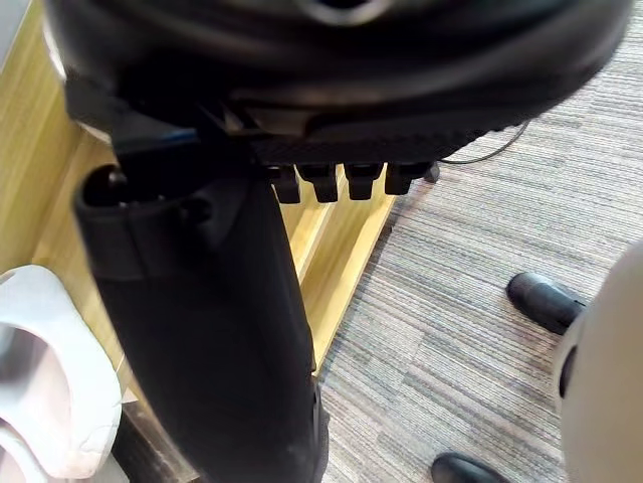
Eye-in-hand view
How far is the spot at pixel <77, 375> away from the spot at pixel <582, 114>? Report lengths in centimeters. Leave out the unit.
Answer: 74.4
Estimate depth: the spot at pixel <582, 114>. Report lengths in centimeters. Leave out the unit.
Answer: 50.9
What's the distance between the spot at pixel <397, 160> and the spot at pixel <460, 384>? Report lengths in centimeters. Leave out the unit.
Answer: 56.0
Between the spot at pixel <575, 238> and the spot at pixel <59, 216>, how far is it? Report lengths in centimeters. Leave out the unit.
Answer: 68.6
